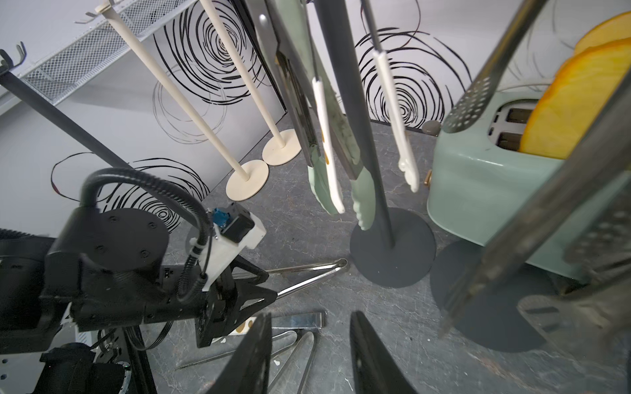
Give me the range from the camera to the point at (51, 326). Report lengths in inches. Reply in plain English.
The camera is separated from the point at (51, 326) by 6.8 inches.
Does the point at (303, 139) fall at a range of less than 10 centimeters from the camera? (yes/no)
No.
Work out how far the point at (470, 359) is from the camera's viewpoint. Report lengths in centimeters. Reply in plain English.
Looking through the camera, the point at (470, 359) is about 28.3 centimeters away.
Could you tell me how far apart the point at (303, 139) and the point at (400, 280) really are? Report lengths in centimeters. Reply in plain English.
distance from the point at (303, 139) to the point at (400, 280) is roughly 27.9 centimeters
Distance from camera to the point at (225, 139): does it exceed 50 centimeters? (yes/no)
Yes.
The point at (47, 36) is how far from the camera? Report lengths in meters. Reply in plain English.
The camera sees the point at (47, 36) at a depth of 0.406 meters.
